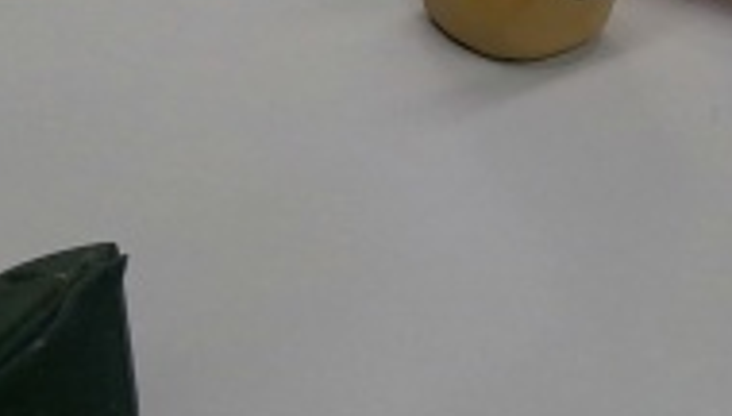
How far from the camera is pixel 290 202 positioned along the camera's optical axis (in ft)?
0.840

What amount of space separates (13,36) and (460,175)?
0.571ft

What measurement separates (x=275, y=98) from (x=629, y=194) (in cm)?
12.8

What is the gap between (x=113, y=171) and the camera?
261mm

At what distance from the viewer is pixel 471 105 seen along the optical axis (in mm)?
310

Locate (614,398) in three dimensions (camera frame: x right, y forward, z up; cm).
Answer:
(6.3, 20.4, -4.8)

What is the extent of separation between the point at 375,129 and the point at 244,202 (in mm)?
60

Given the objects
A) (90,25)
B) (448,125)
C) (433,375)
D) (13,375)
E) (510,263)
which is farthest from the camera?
(90,25)

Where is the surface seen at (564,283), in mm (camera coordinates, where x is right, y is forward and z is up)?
(57, 236, -22)

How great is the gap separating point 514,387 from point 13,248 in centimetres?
13.7

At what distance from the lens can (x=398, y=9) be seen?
1.208 feet

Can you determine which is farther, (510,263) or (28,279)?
(510,263)

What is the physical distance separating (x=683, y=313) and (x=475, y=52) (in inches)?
6.03

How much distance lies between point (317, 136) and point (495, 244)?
74mm

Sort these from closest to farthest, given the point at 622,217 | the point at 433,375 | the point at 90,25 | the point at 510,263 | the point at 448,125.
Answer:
the point at 433,375 → the point at 510,263 → the point at 622,217 → the point at 448,125 → the point at 90,25

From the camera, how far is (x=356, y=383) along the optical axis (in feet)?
0.664

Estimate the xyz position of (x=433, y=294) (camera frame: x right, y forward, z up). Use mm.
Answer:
(19, 229, -24)

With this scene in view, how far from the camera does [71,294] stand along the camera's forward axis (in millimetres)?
80

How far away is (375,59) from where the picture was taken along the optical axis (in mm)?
331

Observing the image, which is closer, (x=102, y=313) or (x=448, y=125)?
(x=102, y=313)

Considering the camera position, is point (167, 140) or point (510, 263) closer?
point (510, 263)

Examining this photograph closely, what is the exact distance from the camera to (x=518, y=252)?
24.6 cm

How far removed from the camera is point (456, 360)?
0.690 feet
